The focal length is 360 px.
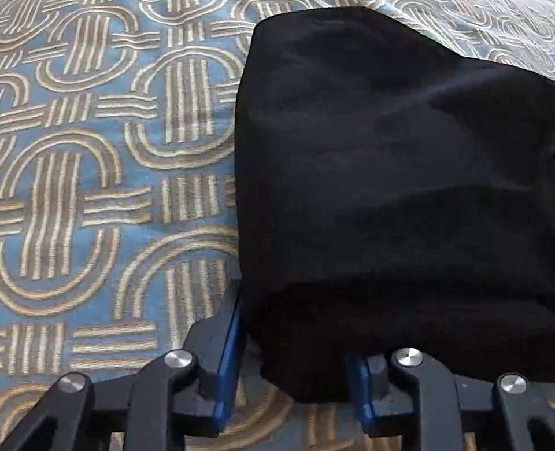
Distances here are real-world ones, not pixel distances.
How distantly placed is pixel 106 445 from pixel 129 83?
14.5 centimetres

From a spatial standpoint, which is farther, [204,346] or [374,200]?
[374,200]

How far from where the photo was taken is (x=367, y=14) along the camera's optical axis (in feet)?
0.558

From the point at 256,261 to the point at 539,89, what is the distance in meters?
0.167

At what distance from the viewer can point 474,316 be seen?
0.098m

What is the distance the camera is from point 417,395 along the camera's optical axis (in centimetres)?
6.7

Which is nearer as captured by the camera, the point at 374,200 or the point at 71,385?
the point at 71,385

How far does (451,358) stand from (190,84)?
0.152 m

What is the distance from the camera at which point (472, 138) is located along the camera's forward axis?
0.129 metres

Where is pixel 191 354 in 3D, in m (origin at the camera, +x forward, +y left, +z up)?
(0.079, 0.021, -0.031)

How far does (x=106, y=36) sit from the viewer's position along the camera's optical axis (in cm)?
15.8

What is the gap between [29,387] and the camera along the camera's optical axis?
8.7 cm

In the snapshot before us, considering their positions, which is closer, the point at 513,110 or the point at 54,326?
the point at 54,326

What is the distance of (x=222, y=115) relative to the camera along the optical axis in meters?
0.144

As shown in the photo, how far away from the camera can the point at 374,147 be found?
0.403ft

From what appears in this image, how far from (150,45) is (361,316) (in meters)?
0.160

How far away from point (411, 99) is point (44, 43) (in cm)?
19.8

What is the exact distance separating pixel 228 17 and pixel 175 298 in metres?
0.154

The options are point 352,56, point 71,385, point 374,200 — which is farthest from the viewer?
point 352,56

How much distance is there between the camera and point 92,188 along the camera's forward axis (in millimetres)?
122

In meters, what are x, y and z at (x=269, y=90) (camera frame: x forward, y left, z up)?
(0.137, 0.003, 0.055)

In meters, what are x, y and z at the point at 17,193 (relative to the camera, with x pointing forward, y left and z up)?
(0.115, 0.105, 0.011)

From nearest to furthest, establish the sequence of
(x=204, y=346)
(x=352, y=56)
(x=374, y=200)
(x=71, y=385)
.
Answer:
(x=71, y=385)
(x=204, y=346)
(x=374, y=200)
(x=352, y=56)
